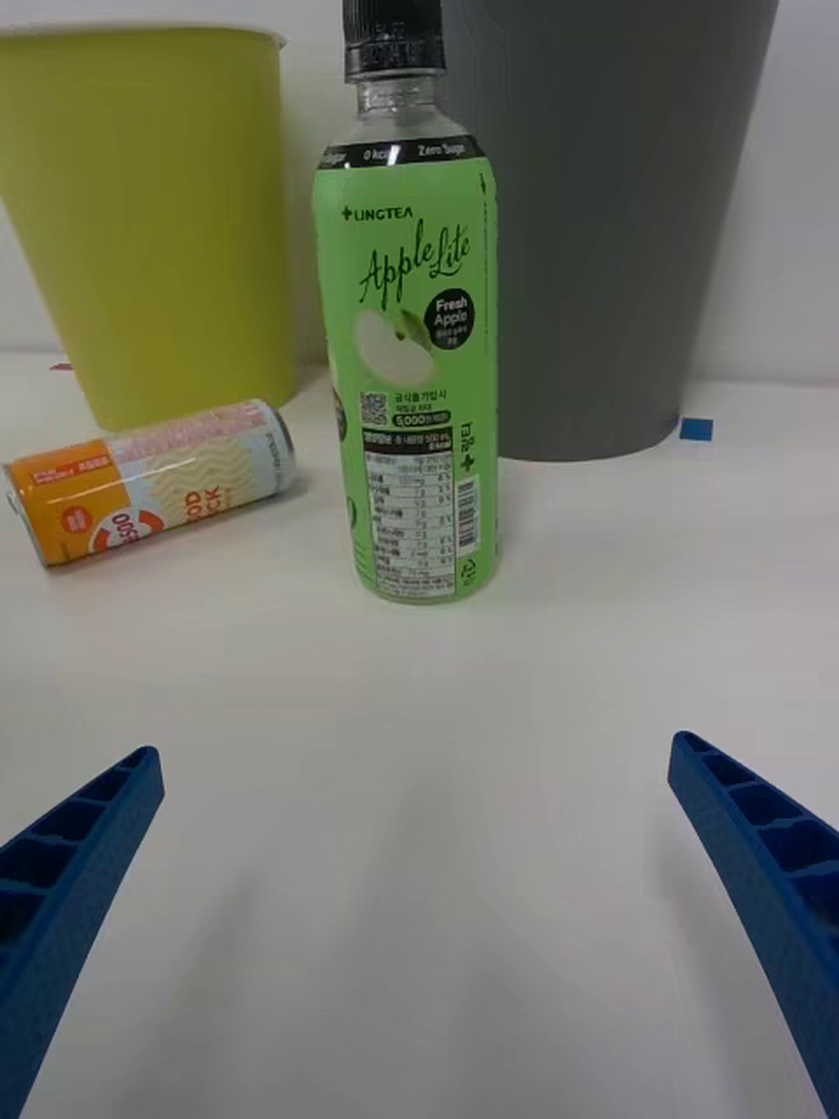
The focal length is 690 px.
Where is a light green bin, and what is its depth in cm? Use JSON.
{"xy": [138, 208], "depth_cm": 39.8}
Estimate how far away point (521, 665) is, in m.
0.25
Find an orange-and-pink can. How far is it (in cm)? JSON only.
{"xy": [151, 483], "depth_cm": 32.7}
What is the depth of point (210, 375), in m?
0.47
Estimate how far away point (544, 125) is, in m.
0.30
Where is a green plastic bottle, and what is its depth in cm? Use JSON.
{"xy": [406, 331], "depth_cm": 22.6}
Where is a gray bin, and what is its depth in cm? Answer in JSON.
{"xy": [603, 208], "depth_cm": 32.0}
